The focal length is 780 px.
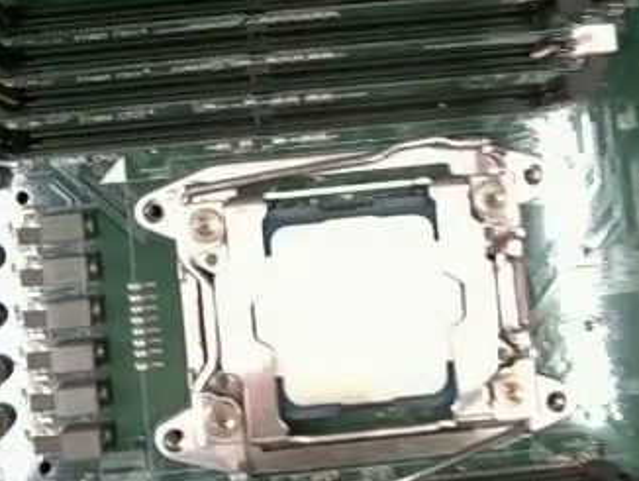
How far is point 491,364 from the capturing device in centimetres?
19.1

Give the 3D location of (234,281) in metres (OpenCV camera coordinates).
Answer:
(-0.021, 0.010, 0.186)

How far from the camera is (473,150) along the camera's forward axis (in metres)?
0.193

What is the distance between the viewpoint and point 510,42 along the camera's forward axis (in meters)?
0.193

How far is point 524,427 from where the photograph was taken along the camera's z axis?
0.195 meters

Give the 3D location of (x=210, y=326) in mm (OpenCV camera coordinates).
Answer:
(-26, 20, 186)

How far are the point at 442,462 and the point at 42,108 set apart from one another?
0.131 m

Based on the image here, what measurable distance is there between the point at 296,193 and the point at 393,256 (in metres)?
0.027

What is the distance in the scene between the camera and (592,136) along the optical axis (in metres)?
0.198

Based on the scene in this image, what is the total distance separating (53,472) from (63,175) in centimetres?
7.3

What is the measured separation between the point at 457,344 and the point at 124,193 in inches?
3.50

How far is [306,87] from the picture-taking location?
0.626ft

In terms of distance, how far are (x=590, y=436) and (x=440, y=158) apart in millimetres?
79

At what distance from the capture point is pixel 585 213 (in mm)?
198

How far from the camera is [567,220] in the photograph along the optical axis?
0.648ft

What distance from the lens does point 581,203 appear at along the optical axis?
0.198 meters

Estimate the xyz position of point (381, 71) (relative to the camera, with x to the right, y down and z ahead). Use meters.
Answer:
(0.015, -0.042, 0.192)
